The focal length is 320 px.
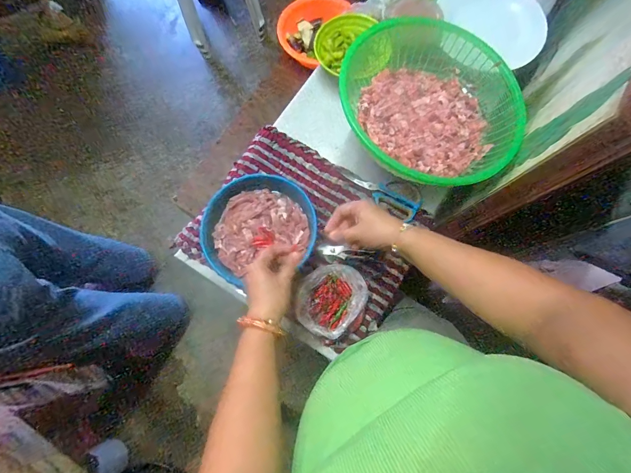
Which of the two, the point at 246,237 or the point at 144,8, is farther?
the point at 144,8

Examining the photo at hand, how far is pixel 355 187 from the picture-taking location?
0.695 metres

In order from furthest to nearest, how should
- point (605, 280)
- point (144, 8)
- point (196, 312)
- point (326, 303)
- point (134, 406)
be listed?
point (144, 8) > point (196, 312) > point (134, 406) > point (326, 303) > point (605, 280)

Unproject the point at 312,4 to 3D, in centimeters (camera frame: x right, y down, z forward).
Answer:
(-1.0, -77.3, 107.6)

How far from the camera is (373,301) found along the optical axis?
25.85 inches

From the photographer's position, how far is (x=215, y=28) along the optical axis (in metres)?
1.558

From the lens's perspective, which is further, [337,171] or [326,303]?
[337,171]

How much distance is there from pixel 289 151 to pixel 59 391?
1066 millimetres

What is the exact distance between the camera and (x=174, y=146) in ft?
5.701

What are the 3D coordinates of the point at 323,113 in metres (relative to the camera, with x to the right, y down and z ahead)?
(0.019, -0.290, 0.762)

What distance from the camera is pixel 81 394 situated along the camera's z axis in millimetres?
1098

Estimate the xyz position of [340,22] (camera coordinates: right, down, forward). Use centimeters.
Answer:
(5.9, -50.8, 76.5)

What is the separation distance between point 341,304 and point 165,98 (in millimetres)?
1984

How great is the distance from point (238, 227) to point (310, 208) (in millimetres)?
148

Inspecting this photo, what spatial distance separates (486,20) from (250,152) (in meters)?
0.638

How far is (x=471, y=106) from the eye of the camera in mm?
654

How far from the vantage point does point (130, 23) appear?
1.797 metres

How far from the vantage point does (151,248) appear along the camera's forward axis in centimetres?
164.6

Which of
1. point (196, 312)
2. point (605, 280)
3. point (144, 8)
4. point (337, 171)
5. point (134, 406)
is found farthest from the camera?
point (144, 8)

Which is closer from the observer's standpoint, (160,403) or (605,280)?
(605,280)

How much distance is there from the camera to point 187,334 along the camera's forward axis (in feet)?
4.484

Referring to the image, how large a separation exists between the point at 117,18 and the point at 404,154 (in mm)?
2014

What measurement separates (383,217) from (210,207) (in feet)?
1.135
